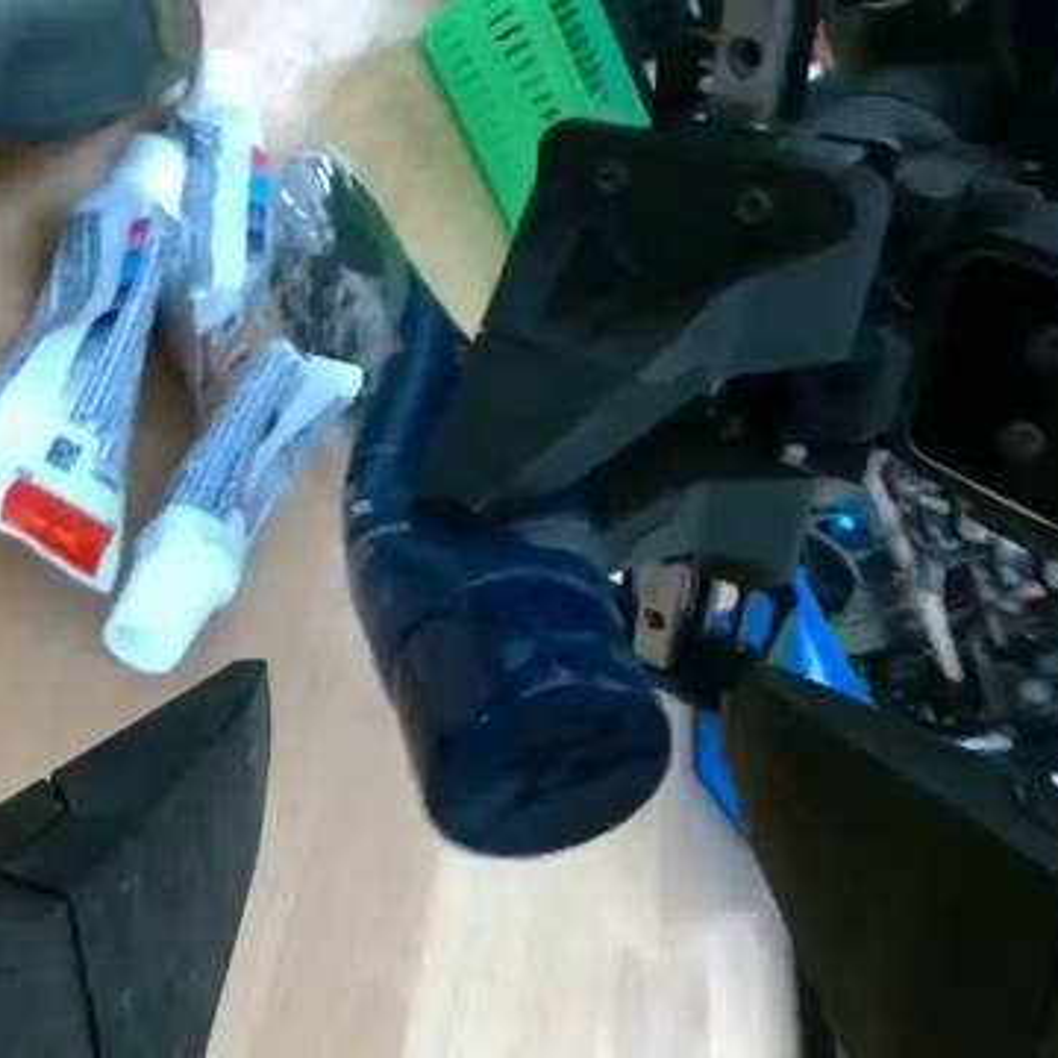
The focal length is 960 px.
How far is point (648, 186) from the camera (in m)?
0.14
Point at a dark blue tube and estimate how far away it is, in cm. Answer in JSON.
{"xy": [536, 730], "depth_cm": 9.8}
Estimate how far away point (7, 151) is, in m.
0.19
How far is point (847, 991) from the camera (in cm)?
8.2
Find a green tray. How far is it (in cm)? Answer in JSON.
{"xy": [524, 54], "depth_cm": 37.9}
